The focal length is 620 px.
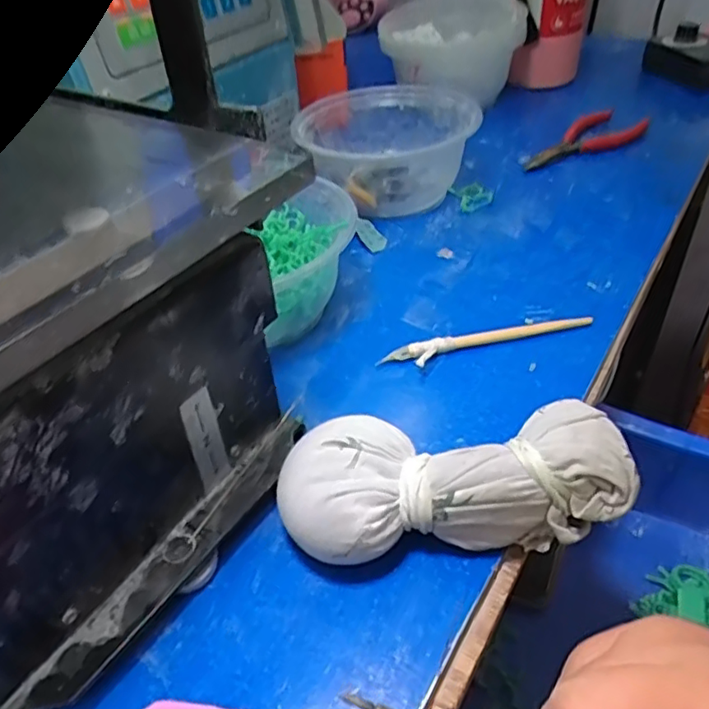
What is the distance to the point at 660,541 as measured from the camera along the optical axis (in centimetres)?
39.6

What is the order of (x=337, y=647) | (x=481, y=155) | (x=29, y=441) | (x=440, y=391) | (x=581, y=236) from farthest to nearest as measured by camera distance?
1. (x=481, y=155)
2. (x=581, y=236)
3. (x=440, y=391)
4. (x=337, y=647)
5. (x=29, y=441)

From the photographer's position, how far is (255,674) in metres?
0.218

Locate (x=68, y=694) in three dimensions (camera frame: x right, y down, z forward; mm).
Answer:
(-95, 113, 204)

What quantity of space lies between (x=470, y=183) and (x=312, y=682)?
0.372 m

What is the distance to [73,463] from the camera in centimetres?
18.8

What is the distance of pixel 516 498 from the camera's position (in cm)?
22.6

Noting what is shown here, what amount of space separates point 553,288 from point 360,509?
0.209m

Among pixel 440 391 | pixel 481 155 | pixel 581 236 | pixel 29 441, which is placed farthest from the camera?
pixel 481 155

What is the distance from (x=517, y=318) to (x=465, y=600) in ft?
0.571

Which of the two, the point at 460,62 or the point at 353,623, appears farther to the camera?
the point at 460,62

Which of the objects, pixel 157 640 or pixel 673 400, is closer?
pixel 157 640

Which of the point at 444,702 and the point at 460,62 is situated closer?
the point at 444,702

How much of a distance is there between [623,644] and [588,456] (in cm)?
6.6

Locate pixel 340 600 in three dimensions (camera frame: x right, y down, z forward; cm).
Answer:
(-0.6, 9.4, 23.6)

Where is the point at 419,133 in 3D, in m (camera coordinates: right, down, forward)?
(0.053, -0.179, 0.498)

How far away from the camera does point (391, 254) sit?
1.372 ft

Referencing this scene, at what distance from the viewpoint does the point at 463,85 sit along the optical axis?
0.595 meters

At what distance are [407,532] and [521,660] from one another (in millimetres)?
166

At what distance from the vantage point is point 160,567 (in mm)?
234

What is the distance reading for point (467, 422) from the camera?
0.982ft

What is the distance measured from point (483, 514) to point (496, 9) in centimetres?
53.4

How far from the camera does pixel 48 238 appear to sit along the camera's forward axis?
0.150 meters
